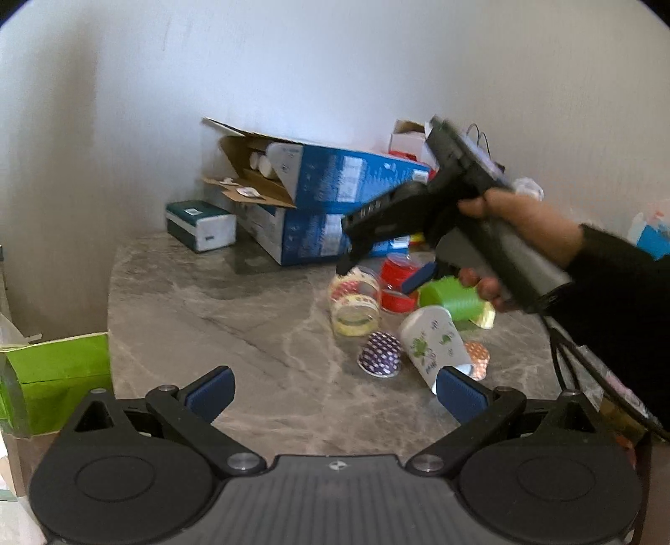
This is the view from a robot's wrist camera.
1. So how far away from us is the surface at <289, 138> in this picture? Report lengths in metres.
around 0.662 m
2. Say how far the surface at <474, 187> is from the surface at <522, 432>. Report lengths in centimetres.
around 21.2 cm
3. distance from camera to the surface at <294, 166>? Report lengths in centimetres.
around 42.8 cm
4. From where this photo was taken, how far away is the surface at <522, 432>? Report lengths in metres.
around 0.081 m
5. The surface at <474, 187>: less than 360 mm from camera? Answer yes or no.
yes
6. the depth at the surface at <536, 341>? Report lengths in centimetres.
around 44.5 cm
